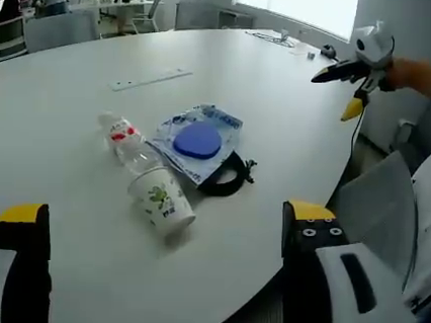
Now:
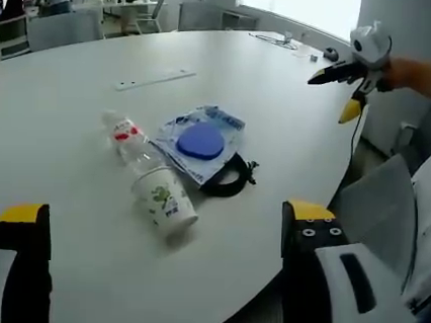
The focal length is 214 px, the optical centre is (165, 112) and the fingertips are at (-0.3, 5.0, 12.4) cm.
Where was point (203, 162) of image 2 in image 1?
[200, 161]
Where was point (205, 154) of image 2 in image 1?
[202, 153]
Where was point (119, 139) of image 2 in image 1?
[116, 139]
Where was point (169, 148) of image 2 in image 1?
[166, 147]
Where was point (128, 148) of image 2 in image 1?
[125, 148]
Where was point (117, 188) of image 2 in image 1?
[115, 189]
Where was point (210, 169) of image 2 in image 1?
[208, 168]
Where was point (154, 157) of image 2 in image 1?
[151, 157]
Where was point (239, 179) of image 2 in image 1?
[236, 178]
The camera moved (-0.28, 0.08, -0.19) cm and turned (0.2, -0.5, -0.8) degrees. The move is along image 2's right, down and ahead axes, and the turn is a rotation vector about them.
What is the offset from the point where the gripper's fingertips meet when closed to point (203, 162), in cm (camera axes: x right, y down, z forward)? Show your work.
In image 1: (200, 161)
Lens distortion: small
With the camera's turn undone = (200, 161) rotated by (-0.2, 0.5, 0.8) degrees = (201, 162)
Shift in x = 201 - 203 = -2 px, too small to triangulate
Depth by eye ≈ 34.3 cm
Right of the camera ≈ 6.3 cm
Down from the camera ≈ 8.2 cm
From the fingertips = (right, down, depth) - fingertips = (6.3, 8.2, 34.3) - (-0.3, 5.0, 12.4) = (6.6, 3.2, 21.9) cm
Between the fingers? no
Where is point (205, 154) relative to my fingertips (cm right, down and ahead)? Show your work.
In image 1: (202, 153)
Lens distortion: small
With the camera's turn undone = (202, 153) rotated by (-0.2, 0.5, 0.8) degrees = (203, 154)
Shift in x = 203 - 205 = -2 px, too small to triangulate
Depth by eye ≈ 35.0 cm
Right of the camera ≈ 6.8 cm
Down from the camera ≈ 7.0 cm
From the fingertips = (right, down, depth) - fingertips = (6.8, 7.0, 35.0) - (-0.3, 5.0, 12.4) = (7.1, 2.0, 22.6) cm
Between the fingers? no
